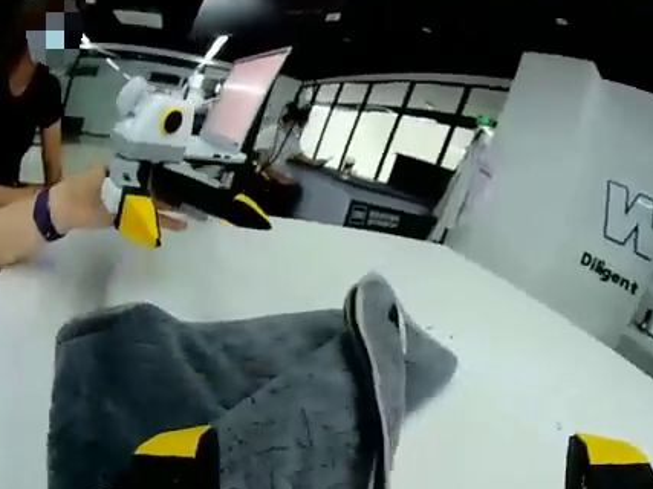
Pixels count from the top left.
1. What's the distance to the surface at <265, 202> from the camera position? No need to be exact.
Somewhere near 285 cm.
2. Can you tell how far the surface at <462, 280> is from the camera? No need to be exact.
Estimated at 73 cm.
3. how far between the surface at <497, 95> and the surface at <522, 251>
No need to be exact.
Just about 205 cm.
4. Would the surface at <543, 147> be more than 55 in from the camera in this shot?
Yes.
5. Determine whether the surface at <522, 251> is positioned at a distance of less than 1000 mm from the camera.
No.
